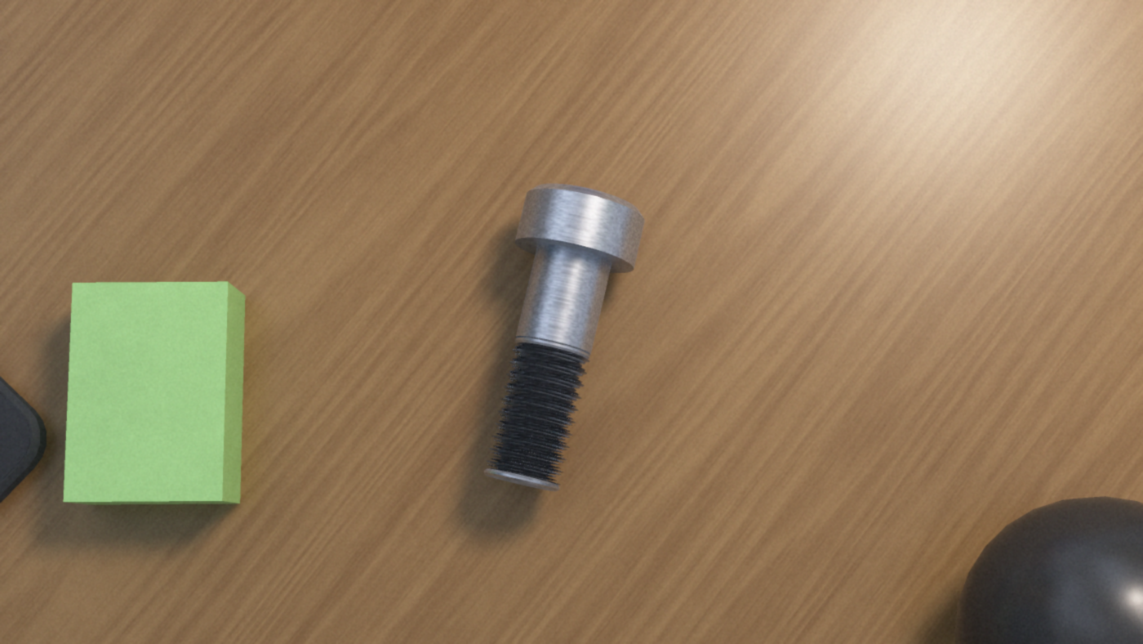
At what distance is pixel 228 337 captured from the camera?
385 millimetres

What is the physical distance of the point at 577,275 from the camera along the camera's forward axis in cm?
38.1

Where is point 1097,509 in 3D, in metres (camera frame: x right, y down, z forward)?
(0.119, 0.043, 0.351)

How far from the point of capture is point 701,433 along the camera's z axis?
0.40m

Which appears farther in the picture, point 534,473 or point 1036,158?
point 1036,158

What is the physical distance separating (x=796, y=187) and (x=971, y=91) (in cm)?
5.4

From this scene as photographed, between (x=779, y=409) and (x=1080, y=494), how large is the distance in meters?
0.08

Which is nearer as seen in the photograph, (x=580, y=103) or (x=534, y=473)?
(x=534, y=473)

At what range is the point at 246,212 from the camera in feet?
1.34

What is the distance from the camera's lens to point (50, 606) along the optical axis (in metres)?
0.39

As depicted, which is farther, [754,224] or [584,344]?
[754,224]

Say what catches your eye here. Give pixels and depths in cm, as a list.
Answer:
- block [155,393]: 38.1 cm

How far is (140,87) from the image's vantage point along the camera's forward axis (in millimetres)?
414

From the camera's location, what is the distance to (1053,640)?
0.33 metres

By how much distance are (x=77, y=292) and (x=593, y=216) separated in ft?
0.43

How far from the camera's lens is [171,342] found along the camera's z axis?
1.256ft

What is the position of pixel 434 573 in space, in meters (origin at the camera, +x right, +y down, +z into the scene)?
(-0.035, 0.064, 0.395)

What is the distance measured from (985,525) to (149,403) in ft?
0.70
